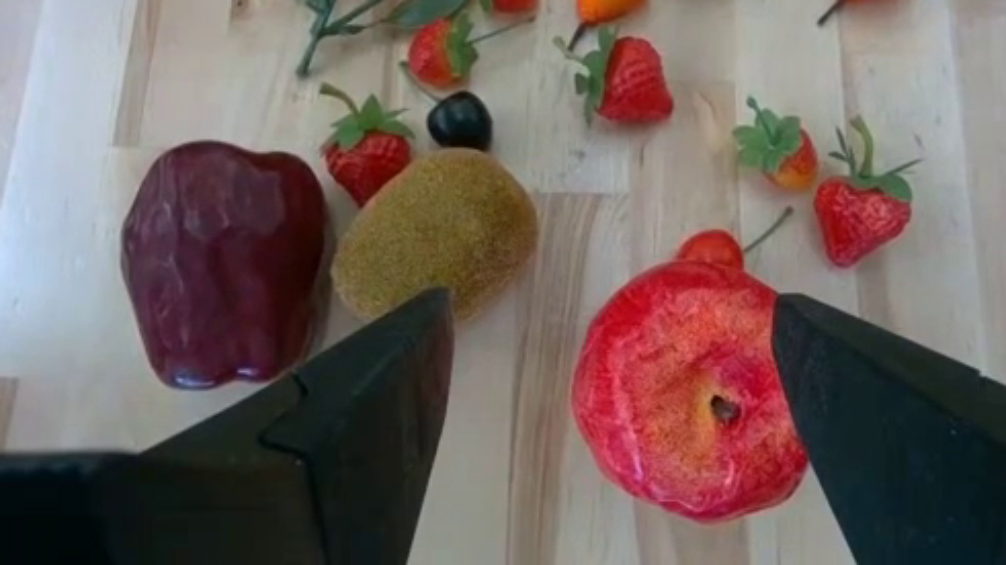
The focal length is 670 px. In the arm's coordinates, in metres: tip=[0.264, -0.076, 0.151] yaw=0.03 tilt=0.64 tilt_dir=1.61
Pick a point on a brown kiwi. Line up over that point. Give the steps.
Brown kiwi: pixel (441, 230)
Going straight down, the gripper lands at: (593, 356)
Offset right in the image ≈ -0.048 m
Offset up in the image ≈ 0.040 m
Image right, in the arm's axes = (cos(yaw), sin(yaw)) = (cos(0.03), sin(0.03)) = (1.000, 0.030)
Image up, in the arm's axes = (-sin(yaw), cos(yaw)) = (-0.030, 1.000)
Move = offset right * image right + offset up * image up = -0.048 * (1.000, 0.030) + 0.040 * (-0.030, 1.000) = (-0.049, 0.039) m
New position = tip + move = (0.264, -0.076) + (-0.049, 0.039) = (0.215, -0.037) m
Length of the move = sqrt((-0.049)^2 + 0.039^2) = 0.063 m
Lined up before moving (within 0.02 m)? 0.063 >= 0.02, so no
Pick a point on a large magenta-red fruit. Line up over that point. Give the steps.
Large magenta-red fruit: pixel (679, 398)
Going straight down, the gripper lands at: (593, 356)
Offset right in the image ≈ 0.024 m
Offset up in the image ≈ -0.012 m
Image right, in the arm's axes = (cos(yaw), sin(yaw)) = (cos(0.03), sin(0.03)) = (1.000, 0.030)
Image up, in the arm's axes = (-sin(yaw), cos(yaw)) = (-0.030, 1.000)
Move = offset right * image right + offset up * image up = 0.024 * (1.000, 0.030) + (-0.012) * (-0.030, 1.000) = (0.024, -0.011) m
New position = tip + move = (0.264, -0.076) + (0.024, -0.011) = (0.288, -0.087) m
Length of the move = sqrt(0.024^2 + (-0.011)^2) = 0.026 m
Lined up before moving (within 0.02 m)? 0.026 >= 0.02, so no
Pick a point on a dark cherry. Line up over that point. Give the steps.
Dark cherry: pixel (459, 123)
Going straight down, the gripper lands at: (593, 356)
Offset right in the image ≈ -0.048 m
Offset up in the image ≈ 0.089 m
Image right, in the arm's axes = (cos(yaw), sin(yaw)) = (cos(0.03), sin(0.03)) = (1.000, 0.030)
Image up, in the arm's axes = (-sin(yaw), cos(yaw)) = (-0.030, 1.000)
Move = offset right * image right + offset up * image up = -0.048 * (1.000, 0.030) + 0.089 * (-0.030, 1.000) = (-0.051, 0.088) m
New position = tip + move = (0.264, -0.076) + (-0.051, 0.088) = (0.213, 0.012) m
Length of the move = sqrt((-0.051)^2 + 0.088^2) = 0.102 m
Lined up before moving (within 0.02 m)? 0.102 >= 0.02, so no
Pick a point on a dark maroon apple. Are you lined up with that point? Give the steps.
Dark maroon apple: pixel (224, 230)
Going straight down, the gripper lands at: (593, 356)
Offset right in the image ≈ -0.116 m
Offset up in the image ≈ 0.039 m
Image right, in the arm's axes = (cos(yaw), sin(yaw)) = (cos(0.03), sin(0.03)) = (1.000, 0.030)
Image up, in the arm's axes = (-sin(yaw), cos(yaw)) = (-0.030, 1.000)
Move = offset right * image right + offset up * image up = -0.116 * (1.000, 0.030) + 0.039 * (-0.030, 1.000) = (-0.117, 0.036) m
New position = tip + move = (0.264, -0.076) + (-0.117, 0.036) = (0.147, -0.040) m
Length of the move = sqrt((-0.117)^2 + 0.036^2) = 0.122 m
Lined up (within 0.02 m)? 0.122 >= 0.02, so no
